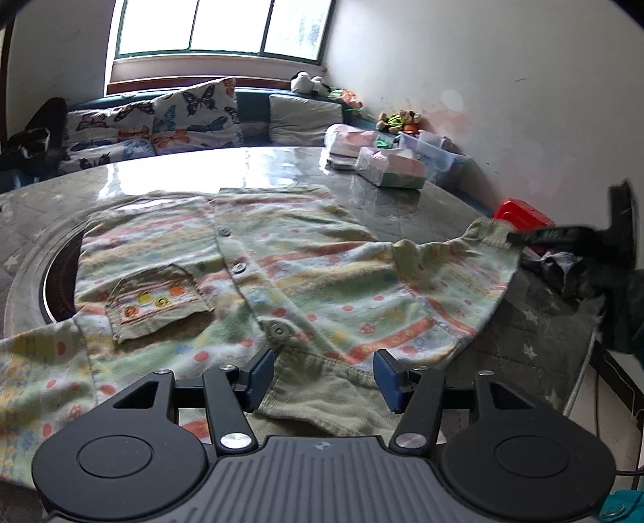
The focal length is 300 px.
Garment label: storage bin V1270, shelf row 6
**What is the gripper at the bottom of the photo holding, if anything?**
Nothing, its jaws are empty.

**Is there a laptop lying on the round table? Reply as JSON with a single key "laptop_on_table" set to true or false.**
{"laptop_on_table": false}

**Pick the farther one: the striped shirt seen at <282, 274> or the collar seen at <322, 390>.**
The striped shirt

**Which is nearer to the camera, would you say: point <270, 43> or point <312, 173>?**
Point <312, 173>

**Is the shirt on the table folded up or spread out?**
The shirt is spread out on the table.

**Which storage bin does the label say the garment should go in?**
Bin V1270

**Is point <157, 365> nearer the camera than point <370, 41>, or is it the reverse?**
Point <157, 365>

